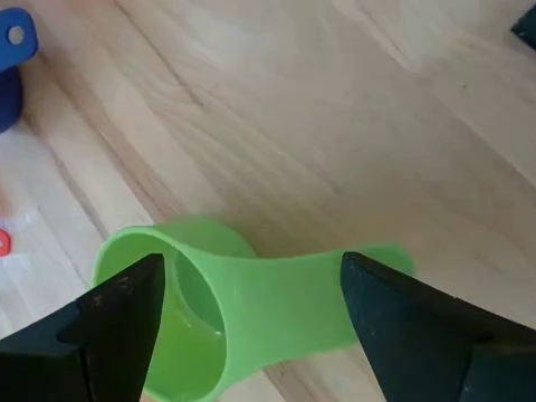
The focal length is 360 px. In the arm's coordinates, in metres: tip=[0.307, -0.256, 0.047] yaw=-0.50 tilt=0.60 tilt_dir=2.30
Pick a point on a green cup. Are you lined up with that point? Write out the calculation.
Green cup: at (255, 314)
Going straight down, the gripper lands at: (324, 229)
Offset right in the image ≈ -0.010 m
Offset up in the image ≈ -0.025 m
Image right, in the arm's axes = (cos(yaw), sin(yaw)) = (cos(-0.50), sin(-0.50)) = (0.878, -0.479)
Image up, in the arm's axes = (-sin(yaw), cos(yaw)) = (0.479, 0.878)
Move = offset right * image right + offset up * image up = -0.010 * (0.878, -0.479) + (-0.025) * (0.479, 0.878) = (-0.021, -0.017) m
New position = tip + move = (0.307, -0.256) + (-0.021, -0.017) = (0.286, -0.273) m
Distance to move = sqrt((-0.021)^2 + (-0.017)^2) = 0.027 m
Lined up (within 0.02 m)? 0.027 >= 0.02, so no
